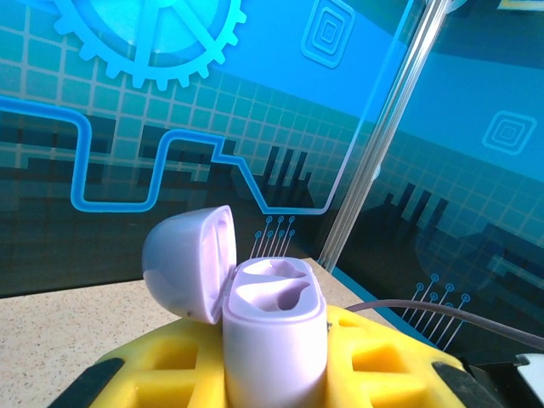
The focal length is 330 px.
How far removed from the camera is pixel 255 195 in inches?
28.07

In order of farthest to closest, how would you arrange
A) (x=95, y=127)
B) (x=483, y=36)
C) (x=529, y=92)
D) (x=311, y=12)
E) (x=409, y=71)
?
(x=409, y=71), (x=483, y=36), (x=529, y=92), (x=311, y=12), (x=95, y=127)

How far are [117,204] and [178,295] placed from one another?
1.732 ft

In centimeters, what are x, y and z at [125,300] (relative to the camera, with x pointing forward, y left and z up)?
(56.1, 25.0, -16.5)

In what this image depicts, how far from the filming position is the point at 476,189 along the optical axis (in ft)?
2.290

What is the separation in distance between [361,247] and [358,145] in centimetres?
27.7

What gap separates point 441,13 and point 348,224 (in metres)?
0.549

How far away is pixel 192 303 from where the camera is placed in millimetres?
63

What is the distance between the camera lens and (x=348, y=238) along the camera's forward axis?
0.938 metres

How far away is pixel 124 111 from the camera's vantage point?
48.2cm

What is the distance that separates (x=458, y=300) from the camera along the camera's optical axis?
71.9 centimetres

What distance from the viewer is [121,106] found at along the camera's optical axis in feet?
1.563

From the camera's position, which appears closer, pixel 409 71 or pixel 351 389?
pixel 351 389

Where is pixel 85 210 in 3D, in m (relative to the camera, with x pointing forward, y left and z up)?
(0.510, 0.289, -0.011)

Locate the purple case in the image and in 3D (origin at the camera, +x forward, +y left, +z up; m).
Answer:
(276, 335), at (0.055, -0.001, -0.022)

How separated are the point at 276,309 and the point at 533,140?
76.4 cm

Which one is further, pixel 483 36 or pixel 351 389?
pixel 483 36

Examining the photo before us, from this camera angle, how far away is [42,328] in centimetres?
46.1
